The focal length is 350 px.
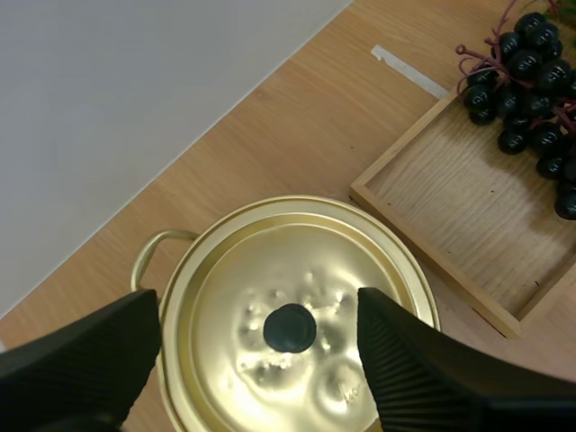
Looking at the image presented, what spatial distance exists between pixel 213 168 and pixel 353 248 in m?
0.173

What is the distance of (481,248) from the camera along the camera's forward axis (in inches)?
10.62

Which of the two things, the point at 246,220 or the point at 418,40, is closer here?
the point at 246,220

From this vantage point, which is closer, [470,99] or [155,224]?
[470,99]

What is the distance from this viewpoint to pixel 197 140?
1.143 feet

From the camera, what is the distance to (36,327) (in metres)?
0.316

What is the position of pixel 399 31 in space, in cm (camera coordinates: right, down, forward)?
(10.7, -18.1, 35.0)

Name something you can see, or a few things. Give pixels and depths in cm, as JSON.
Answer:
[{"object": "pot lid", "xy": [271, 256], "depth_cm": 22.6}, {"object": "black knob", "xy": [290, 328], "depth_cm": 18.4}]

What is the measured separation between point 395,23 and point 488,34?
0.088 metres

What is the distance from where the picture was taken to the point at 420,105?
0.322 meters

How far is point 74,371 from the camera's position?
0.234 feet

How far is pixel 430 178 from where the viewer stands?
0.292m

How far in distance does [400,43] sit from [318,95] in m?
0.098

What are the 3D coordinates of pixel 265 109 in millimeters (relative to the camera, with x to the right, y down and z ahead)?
(-27, -100, 347)

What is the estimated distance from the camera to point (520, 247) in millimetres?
266

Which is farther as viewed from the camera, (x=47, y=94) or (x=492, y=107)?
(x=492, y=107)

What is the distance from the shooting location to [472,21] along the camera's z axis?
34.0cm

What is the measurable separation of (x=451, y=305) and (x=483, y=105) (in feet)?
0.517
